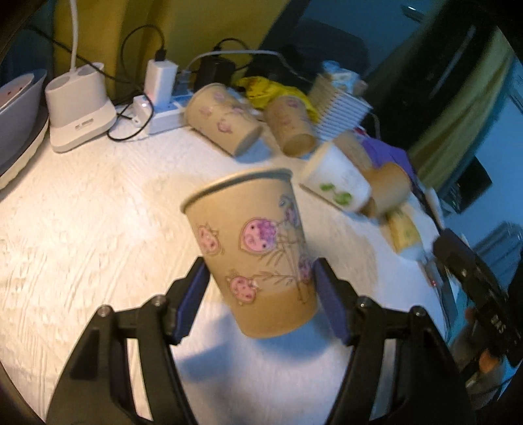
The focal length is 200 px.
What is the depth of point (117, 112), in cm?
20.3
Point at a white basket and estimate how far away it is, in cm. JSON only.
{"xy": [340, 111], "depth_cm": 32.2}
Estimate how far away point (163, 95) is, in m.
0.201
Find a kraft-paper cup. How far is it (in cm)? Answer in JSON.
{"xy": [244, 219], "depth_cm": 9.0}
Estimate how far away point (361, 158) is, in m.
0.279
